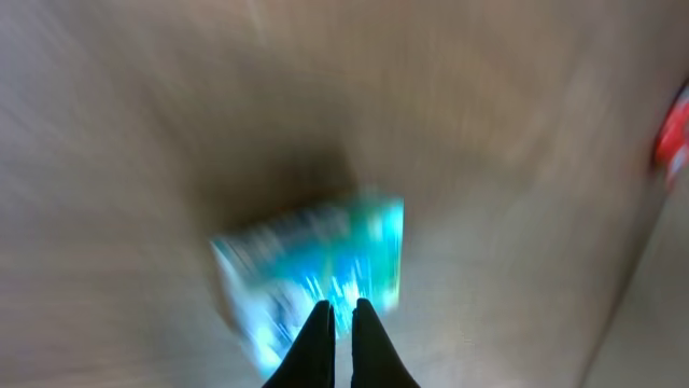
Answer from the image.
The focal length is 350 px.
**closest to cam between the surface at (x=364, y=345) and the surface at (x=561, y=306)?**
The surface at (x=364, y=345)

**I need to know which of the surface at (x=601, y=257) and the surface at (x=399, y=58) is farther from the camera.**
The surface at (x=601, y=257)

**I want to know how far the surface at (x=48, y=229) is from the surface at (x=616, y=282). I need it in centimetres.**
Roughly 74.2 centimetres

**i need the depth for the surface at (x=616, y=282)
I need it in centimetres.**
Roughly 58.4 centimetres

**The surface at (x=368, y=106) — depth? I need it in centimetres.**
Roughly 15.9 centimetres

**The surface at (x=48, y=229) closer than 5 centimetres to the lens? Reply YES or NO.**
NO

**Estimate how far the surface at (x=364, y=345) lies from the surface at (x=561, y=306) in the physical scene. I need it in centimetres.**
Roughly 46.5 centimetres

